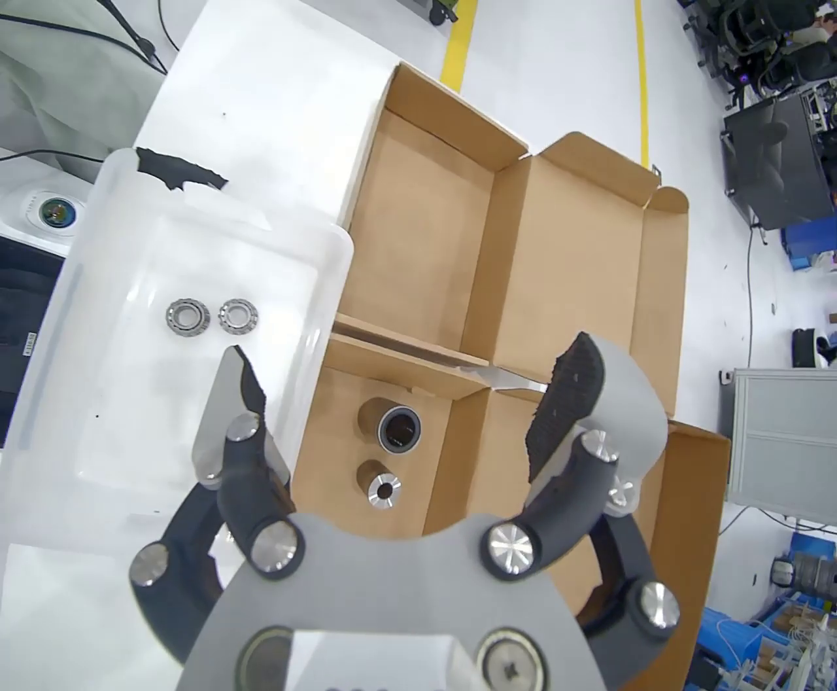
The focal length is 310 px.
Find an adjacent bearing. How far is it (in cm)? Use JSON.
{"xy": [239, 315], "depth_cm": 32.8}
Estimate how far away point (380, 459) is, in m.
0.386
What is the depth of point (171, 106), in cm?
32.1
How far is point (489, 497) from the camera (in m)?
0.352
